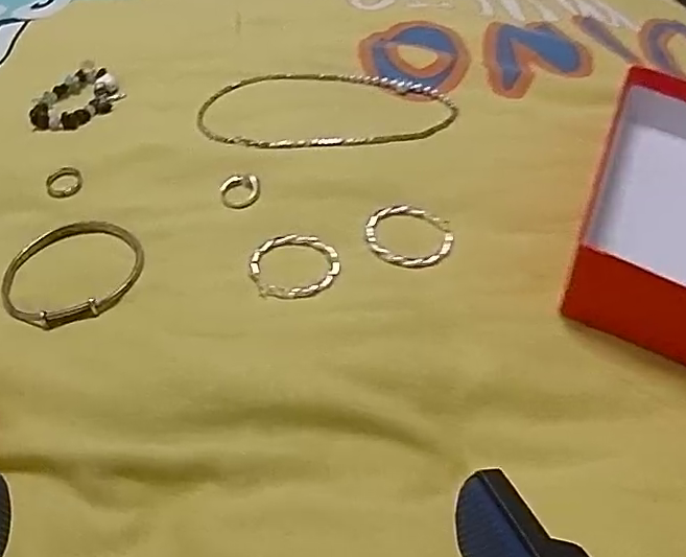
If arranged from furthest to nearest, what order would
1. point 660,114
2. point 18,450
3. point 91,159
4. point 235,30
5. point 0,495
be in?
point 235,30, point 660,114, point 91,159, point 18,450, point 0,495

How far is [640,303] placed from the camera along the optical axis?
0.797 ft

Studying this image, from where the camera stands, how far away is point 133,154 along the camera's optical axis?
1.130 ft

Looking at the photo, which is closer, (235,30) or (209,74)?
(209,74)

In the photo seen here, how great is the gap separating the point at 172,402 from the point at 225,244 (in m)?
0.090

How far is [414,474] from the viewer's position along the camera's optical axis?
0.684 feet

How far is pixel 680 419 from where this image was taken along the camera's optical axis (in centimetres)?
22.5

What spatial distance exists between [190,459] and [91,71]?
1.059 ft

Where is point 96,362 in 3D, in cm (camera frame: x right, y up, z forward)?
(-9.6, -3.3, 23.9)

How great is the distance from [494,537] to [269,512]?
0.112 m

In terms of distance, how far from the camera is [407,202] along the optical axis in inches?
12.42

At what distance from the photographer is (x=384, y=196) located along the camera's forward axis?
1.043 feet

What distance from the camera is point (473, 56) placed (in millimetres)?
446

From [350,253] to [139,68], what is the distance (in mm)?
242

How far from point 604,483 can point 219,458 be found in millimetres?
134

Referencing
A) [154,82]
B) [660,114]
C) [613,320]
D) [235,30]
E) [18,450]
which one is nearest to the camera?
[18,450]

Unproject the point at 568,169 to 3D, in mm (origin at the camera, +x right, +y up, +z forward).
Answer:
(129, 61, 348)

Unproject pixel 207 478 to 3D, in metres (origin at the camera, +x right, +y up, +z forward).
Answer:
(-0.044, -0.066, 0.203)

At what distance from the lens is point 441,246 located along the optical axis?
294 mm

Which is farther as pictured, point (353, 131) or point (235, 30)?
point (235, 30)

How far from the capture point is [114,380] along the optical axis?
0.233 m

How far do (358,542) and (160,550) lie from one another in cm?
6.2

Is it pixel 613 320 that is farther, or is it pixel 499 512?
pixel 613 320
